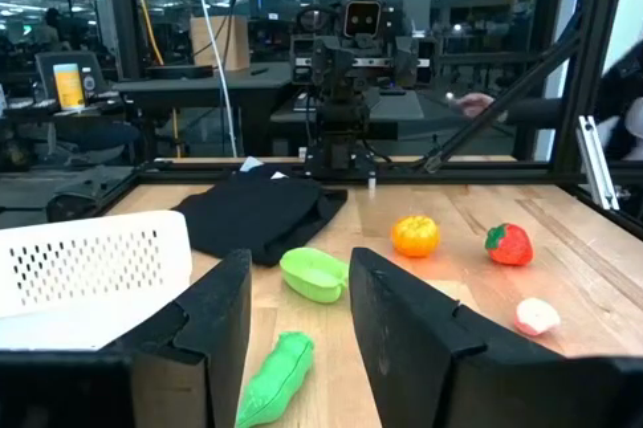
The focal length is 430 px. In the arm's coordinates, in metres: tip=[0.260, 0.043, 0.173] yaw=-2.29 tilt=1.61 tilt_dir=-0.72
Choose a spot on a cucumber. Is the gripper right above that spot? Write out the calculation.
Cucumber: at (280, 375)
Going straight down, the gripper lands: below the picture
Offset right in the picture ≈ -0.004 m
Offset up in the picture ≈ 0.141 m
Picture right, in the arm's axes = (cos(yaw), sin(yaw)) = (cos(-2.29), sin(-2.29)) = (-0.659, -0.752)
Picture up, in the arm's axes = (-sin(yaw), cos(yaw)) = (0.752, -0.659)
Move = offset right × picture right + offset up × picture up = -0.004 × (-0.659, -0.752) + 0.141 × (0.752, -0.659) = (0.109, -0.090) m
New position = tip + move = (0.260, 0.043) + (0.109, -0.090) = (0.369, -0.047) m
Length of the move = √(0.109² + (-0.090)²) = 0.141 m
Lined up (within 0.02 m)? 0.141 ≥ 0.02, so no
